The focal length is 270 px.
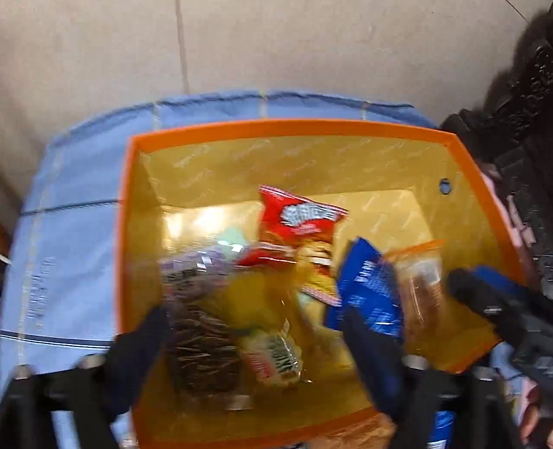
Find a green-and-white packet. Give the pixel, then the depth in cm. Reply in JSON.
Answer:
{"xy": [274, 353], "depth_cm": 21.0}

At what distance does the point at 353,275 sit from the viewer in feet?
0.780

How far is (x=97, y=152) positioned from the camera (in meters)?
0.291

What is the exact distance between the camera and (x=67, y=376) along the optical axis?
54 mm

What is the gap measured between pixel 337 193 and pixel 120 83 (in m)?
0.321

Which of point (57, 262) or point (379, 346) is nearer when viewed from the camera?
point (379, 346)

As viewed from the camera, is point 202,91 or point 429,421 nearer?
point 429,421

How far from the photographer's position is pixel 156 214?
23.5 centimetres

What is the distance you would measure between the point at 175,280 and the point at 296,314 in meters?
0.112

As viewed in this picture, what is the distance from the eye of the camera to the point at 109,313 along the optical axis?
20.9 cm

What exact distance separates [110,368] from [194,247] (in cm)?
19.3

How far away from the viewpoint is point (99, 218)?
25.2 cm

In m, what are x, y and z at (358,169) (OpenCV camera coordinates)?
(0.091, -0.061, 0.279)

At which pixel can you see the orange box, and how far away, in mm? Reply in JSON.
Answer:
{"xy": [472, 181], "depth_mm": 228}

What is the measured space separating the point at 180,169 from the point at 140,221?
6.5 centimetres

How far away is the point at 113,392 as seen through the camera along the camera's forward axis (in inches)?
2.28

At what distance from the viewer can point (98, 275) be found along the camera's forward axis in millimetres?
223

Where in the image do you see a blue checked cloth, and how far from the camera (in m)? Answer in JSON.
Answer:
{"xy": [76, 224], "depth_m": 0.244}

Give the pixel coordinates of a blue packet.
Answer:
(368,288)

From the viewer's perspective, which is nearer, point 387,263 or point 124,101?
point 387,263

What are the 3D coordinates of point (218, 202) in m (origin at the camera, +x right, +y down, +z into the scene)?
(-0.062, -0.024, 0.279)

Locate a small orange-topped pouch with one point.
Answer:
(424,275)

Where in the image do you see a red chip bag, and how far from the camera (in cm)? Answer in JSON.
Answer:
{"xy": [299, 219], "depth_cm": 24.8}
